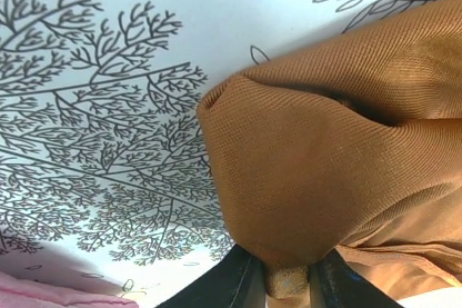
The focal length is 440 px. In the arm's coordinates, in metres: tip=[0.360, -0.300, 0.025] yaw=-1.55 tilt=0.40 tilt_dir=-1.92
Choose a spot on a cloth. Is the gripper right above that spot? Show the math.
Cloth: at (424, 141)
Spot straight below the gripper: (282, 226)
Gap right in the image: about 0.032 m
Gap up in the image: about 0.051 m
Image right, in the arm's axes = (cos(yaw), sin(yaw)) = (cos(-1.55), sin(-1.55)) = (0.021, -1.000)
Image up, in the arm's axes = (-sin(yaw), cos(yaw)) = (1.000, 0.021)
Move = gap right * image right + gap up * image up = 0.032 * (0.021, -1.000) + 0.051 * (1.000, 0.021) = (0.052, -0.031) m
Target = tip + move = (0.360, -0.300) + (0.052, -0.031) = (0.412, -0.331) m
Length of the move = sqrt(0.052^2 + (-0.031)^2) = 0.061 m
Lined up (within 0.02 m)? 0.061 >= 0.02, so no
